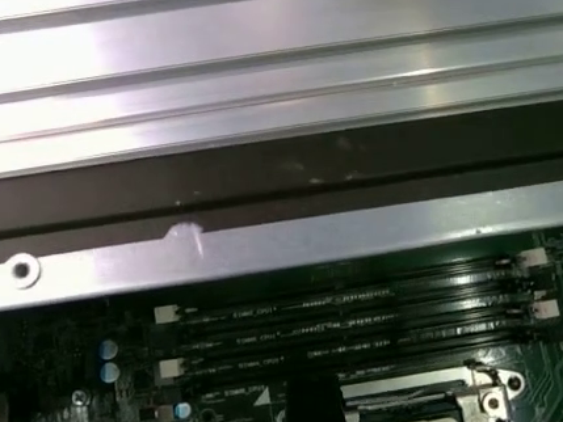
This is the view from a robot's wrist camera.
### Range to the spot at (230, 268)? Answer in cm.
7.3cm.

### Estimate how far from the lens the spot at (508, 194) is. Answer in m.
0.076m.

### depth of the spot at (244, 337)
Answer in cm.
21.7cm.

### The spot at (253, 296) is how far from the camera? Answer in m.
0.220m.

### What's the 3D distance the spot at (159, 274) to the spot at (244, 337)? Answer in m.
0.150m.

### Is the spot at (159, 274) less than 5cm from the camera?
No.

